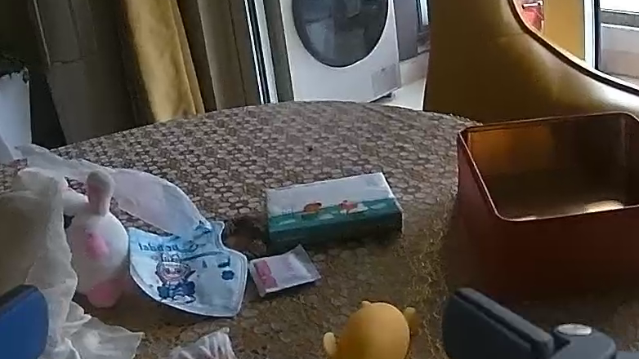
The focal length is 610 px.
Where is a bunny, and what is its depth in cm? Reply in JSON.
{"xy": [100, 241], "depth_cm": 45.7}
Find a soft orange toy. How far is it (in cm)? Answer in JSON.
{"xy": [373, 347], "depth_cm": 34.0}
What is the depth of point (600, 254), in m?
0.373
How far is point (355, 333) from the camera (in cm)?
35.1
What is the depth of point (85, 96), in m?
2.004
